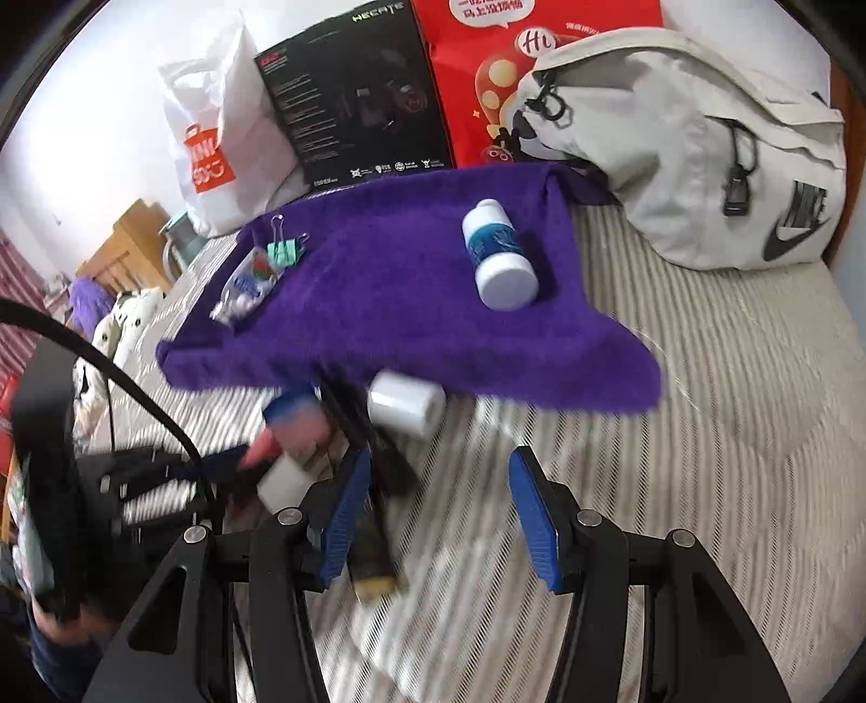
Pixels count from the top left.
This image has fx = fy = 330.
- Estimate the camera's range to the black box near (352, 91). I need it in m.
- I'd say 0.267 metres.
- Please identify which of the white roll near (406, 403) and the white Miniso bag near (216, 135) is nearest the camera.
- That's the white roll.
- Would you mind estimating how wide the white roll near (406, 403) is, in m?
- 0.040 metres, roughly.
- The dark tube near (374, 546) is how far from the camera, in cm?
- Somewhere near 14.1 centimetres.
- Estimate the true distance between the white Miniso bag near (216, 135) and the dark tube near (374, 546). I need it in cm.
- Straight line: 46.7 centimetres.
